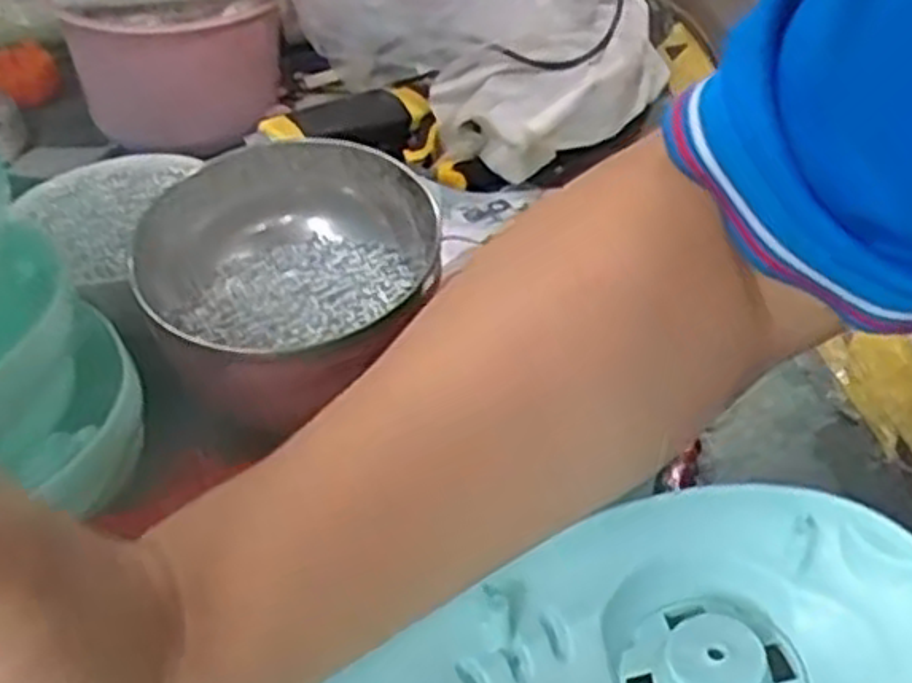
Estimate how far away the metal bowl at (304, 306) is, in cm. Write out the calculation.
Endpoints: (129, 271), (441, 271)
Real span ≈ 12.6 cm
Span in the image = 441 − 129 = 312 px
Focal length ≈ 1020 px
Distance from the camera = focal length × real span / span in the image = 1020 × 12.6 / 312 = 41.2 cm
